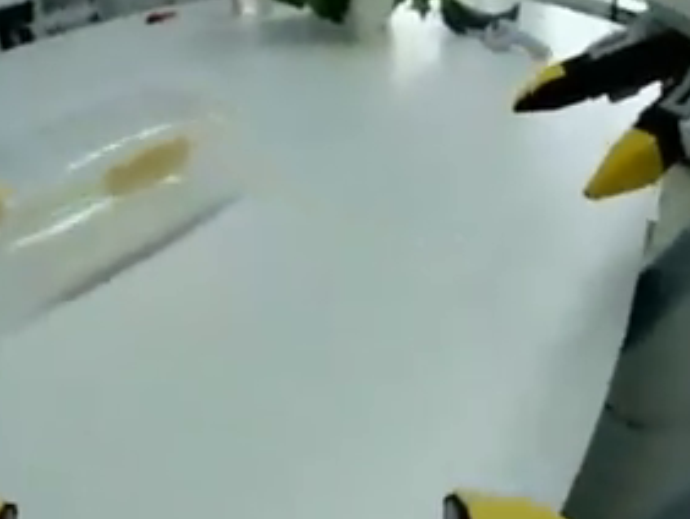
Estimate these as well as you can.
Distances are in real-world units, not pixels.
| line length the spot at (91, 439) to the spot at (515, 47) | 97.1 centimetres |
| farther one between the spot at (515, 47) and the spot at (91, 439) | The spot at (515, 47) |
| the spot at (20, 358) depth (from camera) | 23.9 centimetres |
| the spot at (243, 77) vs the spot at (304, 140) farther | The spot at (243, 77) |
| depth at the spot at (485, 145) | 50.4 centimetres |
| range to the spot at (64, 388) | 22.8 centimetres |
